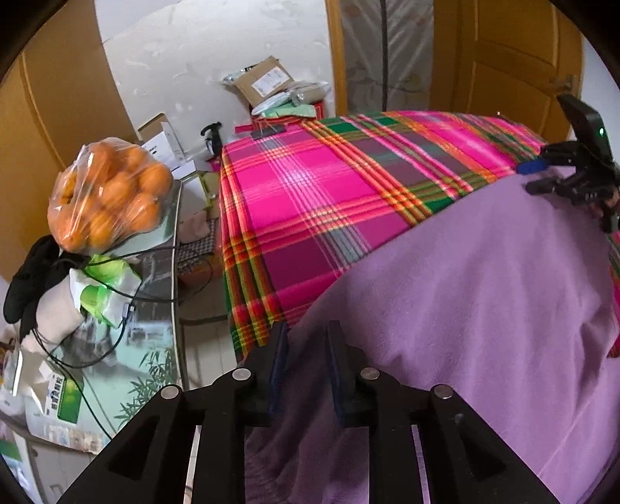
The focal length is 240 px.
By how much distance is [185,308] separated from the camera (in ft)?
3.126

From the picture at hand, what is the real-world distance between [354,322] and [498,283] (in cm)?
10.2

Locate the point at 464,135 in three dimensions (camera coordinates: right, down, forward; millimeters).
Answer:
(248, -209, 279)

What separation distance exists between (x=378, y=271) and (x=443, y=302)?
4.3 centimetres

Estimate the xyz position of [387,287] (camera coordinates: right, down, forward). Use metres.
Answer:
(0.044, 0.011, 0.128)

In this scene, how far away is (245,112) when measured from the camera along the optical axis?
0.892 metres

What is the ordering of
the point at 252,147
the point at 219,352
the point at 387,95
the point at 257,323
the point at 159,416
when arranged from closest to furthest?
the point at 159,416, the point at 257,323, the point at 252,147, the point at 219,352, the point at 387,95

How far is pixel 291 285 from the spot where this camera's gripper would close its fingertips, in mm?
35

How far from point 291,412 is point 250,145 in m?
0.312

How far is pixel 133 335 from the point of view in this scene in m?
0.279

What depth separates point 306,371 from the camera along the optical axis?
0.365 feet

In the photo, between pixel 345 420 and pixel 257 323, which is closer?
pixel 345 420

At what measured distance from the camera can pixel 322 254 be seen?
168 mm

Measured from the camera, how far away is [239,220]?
199 millimetres

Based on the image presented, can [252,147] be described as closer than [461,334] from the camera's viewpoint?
No

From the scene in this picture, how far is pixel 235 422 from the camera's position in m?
0.055

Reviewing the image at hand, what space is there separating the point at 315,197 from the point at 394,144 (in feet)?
0.477

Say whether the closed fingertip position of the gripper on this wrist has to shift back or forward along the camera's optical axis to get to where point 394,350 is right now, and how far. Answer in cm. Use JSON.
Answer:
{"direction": "back", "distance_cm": 2.1}

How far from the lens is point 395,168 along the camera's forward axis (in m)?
0.224

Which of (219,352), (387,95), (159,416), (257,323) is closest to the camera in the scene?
(159,416)

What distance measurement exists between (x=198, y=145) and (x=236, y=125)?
20.1 cm

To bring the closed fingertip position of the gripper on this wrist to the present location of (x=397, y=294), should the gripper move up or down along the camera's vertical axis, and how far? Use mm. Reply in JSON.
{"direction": "up", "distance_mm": 20}

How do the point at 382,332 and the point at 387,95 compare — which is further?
the point at 387,95

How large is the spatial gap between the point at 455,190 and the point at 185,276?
3.083 feet

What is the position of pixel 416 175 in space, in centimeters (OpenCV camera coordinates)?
(11.1, -9.4, 21.5)

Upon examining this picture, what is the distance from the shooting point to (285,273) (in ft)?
0.529

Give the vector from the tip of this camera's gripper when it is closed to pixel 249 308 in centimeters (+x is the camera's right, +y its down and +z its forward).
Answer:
(-3.7, -0.8, 1.7)
